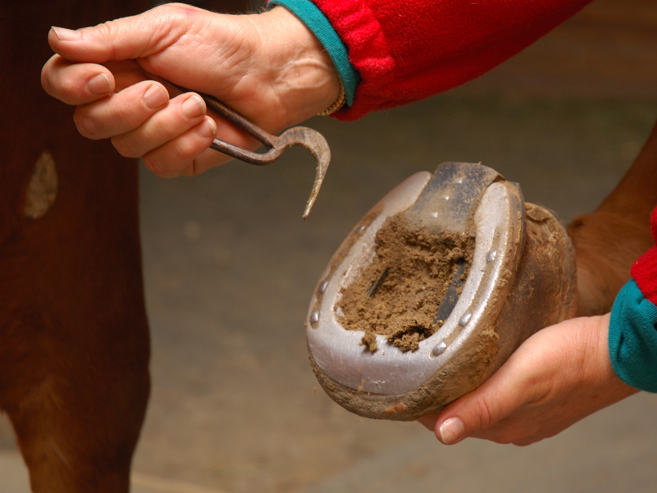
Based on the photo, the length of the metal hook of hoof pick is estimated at 3.7 inches.
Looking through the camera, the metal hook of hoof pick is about 26.8 inches away.
